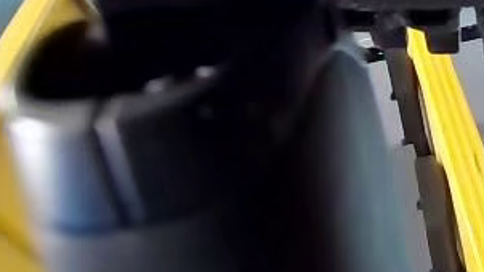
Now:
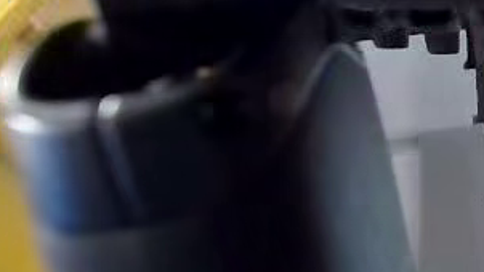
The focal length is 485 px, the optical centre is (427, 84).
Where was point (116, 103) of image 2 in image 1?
on the gripper
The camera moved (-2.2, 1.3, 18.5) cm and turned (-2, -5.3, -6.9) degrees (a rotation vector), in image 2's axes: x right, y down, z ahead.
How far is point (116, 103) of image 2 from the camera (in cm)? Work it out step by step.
Match in image 1: it moves with the camera, so can't triangulate
Depth ≈ 4.6 cm
